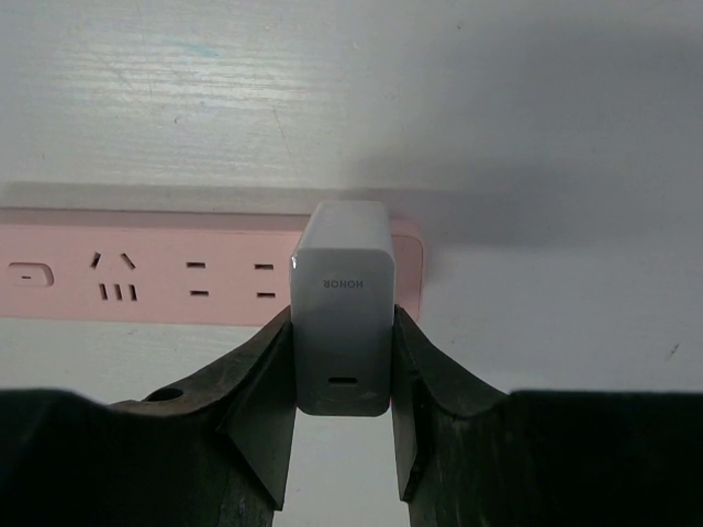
Suppose someone insists the pink power strip is not closer to the camera than the white charger block at column 343, row 275. Are they right or wrong? Answer: right
In the OpenGL convention, where the camera looks down the negative z axis, which object has the more negative z value, the pink power strip or the white charger block at column 343, row 275? Answer: the pink power strip
If someone meant to list the white charger block at column 343, row 275 and the pink power strip from right to left but mistakenly went left to right, which would they name first, the pink power strip or the white charger block at column 343, row 275? Answer: the pink power strip
Hauling the pink power strip over to the white charger block at column 343, row 275, which side of the pink power strip is the leading side, right or left? Answer: right
